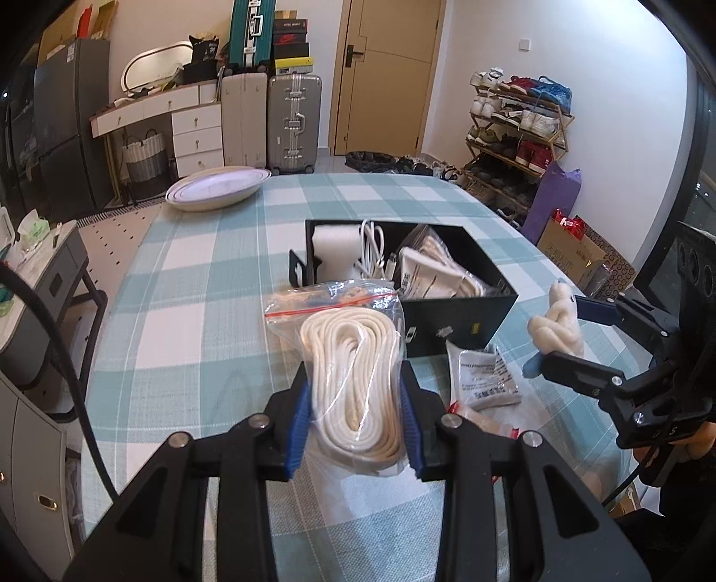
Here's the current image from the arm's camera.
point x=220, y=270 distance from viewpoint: 30.2 cm
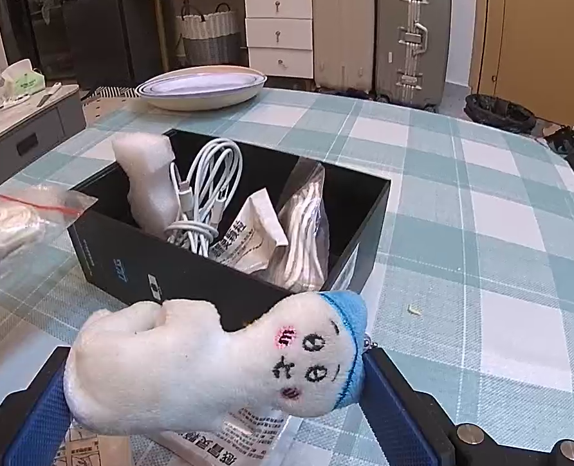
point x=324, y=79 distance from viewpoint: 189.1 cm
